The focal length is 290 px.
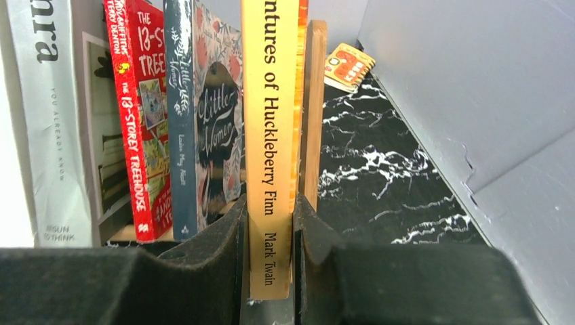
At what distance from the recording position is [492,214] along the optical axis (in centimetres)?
41.4

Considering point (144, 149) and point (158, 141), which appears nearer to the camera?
point (144, 149)

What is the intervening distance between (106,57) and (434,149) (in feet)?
1.523

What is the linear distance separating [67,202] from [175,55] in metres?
0.133

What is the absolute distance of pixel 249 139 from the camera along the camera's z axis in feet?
0.323

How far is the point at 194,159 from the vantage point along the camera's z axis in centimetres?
23.9

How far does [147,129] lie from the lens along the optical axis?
0.235m

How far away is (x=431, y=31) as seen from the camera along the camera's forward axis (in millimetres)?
454

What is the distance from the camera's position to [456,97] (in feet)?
1.433

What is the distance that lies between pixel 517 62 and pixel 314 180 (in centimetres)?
30.4

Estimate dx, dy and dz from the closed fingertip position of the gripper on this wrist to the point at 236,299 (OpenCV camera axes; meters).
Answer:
(-0.010, 0.028, -0.049)

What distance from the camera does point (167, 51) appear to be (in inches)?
8.66

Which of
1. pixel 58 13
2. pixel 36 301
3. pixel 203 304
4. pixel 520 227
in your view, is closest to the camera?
pixel 36 301

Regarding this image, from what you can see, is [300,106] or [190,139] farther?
[190,139]

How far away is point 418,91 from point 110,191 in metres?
0.478

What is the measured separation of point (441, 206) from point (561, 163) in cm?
14.6

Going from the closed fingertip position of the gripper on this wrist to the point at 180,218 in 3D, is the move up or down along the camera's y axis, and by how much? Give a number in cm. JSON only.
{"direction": "down", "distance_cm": 2.7}

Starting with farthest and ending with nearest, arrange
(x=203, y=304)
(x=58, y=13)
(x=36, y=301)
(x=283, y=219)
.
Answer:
(x=58, y=13) → (x=283, y=219) → (x=203, y=304) → (x=36, y=301)

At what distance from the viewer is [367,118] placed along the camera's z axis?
0.511 meters

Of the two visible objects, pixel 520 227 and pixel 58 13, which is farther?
pixel 520 227

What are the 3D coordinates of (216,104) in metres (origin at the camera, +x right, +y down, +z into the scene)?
(-0.069, -0.059, 0.283)

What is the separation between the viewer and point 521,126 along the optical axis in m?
0.359

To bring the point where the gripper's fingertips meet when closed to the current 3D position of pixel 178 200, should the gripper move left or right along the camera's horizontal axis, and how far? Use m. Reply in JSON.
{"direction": "left", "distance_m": 0.084}

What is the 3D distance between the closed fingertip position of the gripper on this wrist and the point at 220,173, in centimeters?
16.7

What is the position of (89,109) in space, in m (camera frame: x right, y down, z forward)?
(-0.145, -0.041, 0.212)

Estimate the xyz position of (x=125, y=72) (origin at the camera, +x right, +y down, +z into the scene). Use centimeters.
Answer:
(-12.1, -6.9, 21.6)

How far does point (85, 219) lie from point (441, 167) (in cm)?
47.4
